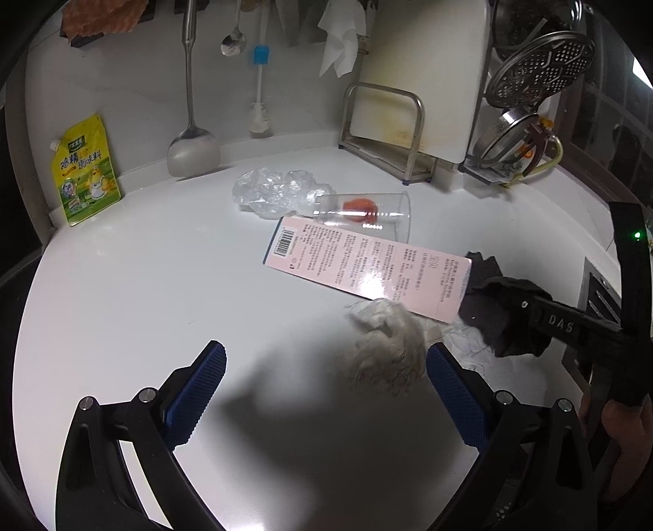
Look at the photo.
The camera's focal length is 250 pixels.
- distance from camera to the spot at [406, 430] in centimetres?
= 14.0
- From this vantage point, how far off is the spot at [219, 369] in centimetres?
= 9.8
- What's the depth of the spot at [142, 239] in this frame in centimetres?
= 25.4
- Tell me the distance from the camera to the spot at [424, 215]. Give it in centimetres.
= 34.4
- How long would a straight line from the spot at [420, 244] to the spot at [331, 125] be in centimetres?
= 38.8
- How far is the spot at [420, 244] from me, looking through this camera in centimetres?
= 29.0
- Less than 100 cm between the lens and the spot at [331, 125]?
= yes
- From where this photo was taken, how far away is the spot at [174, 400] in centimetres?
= 6.2
